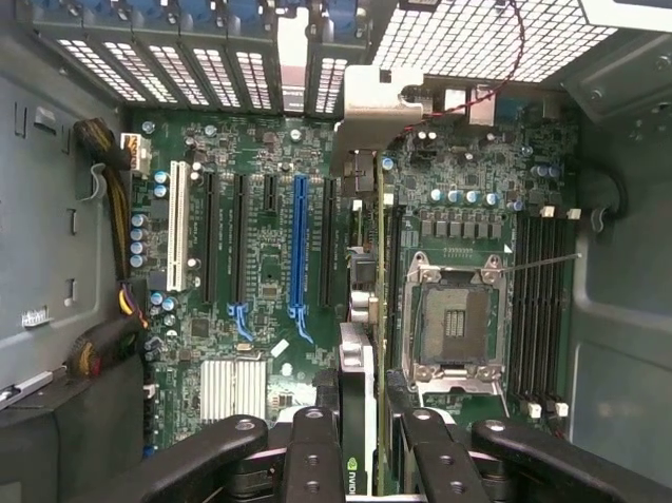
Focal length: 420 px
**Question:** in the picture how much farther away the empty processor socket seen at (x=449, y=325) is than point (x=463, y=451)
Measure in cm. Leave out the unit.
**Answer:** 21.7

**Question:** For this image, determine the depth of point (x=295, y=120). Measure in cm. Leave out the unit.
**Answer:** 29.2

**Question:** Kindly provide the distance between the empty processor socket seen at (x=449, y=325) and point (x=483, y=393). Measure in cm. Leave out the unit.
**Answer:** 5.5

**Question:** How far off is the motherboard seen at (x=263, y=263) from whoever took this picture? Measure in cm. Leave out the unit.
**Answer:** 29.1

**Question:** From this vantage point, how far off is point (x=483, y=393)? Measure in cm. Leave out the unit.
**Answer:** 29.8

**Question:** Roughly how far is the motherboard seen at (x=263, y=263) from point (x=295, y=120) in the actual scene? Measure in cm. Leave out the unit.
**Answer:** 10.3

